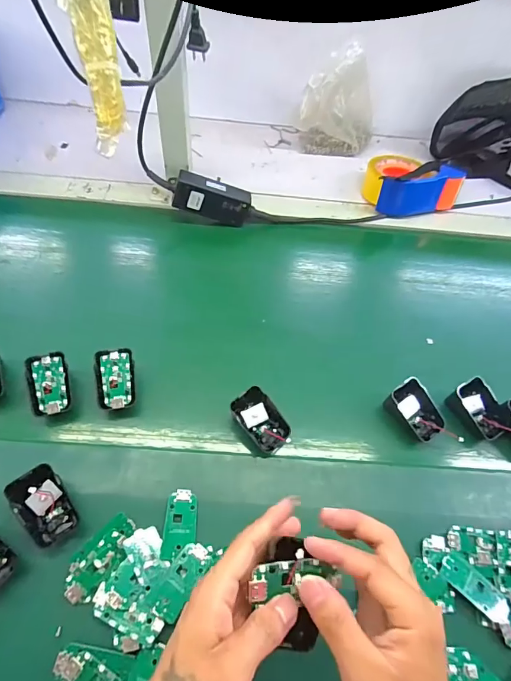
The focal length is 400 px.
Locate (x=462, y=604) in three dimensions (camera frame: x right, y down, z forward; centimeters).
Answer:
(19.6, 25.0, 38.1)

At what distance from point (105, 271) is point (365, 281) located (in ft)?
1.637

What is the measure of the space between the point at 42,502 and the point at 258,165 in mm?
641

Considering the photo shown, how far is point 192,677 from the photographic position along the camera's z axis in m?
0.222

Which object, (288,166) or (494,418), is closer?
(494,418)

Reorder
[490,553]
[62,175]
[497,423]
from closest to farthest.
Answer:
[490,553]
[497,423]
[62,175]

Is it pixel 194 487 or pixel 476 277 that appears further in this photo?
pixel 476 277

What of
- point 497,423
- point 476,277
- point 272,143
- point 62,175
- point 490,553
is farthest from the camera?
point 272,143

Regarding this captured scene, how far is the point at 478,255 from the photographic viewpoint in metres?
0.761

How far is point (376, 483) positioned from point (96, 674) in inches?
12.34

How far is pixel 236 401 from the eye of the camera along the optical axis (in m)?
0.442

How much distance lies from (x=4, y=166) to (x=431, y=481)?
822 millimetres

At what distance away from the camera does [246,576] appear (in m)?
0.265

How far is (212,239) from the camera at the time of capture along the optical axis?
75.5 centimetres

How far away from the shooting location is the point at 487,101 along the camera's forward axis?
28.11 inches

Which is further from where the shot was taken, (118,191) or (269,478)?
(118,191)

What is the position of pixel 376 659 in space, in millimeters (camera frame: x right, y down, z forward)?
(70, 184, 232)

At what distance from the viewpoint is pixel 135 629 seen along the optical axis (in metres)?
0.346

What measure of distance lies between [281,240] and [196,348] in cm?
27.1

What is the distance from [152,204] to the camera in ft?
2.189

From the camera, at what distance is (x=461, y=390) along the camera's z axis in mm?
475

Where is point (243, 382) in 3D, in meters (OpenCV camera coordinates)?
(-0.025, 0.089, 0.854)

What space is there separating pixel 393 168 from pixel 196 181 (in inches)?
14.13
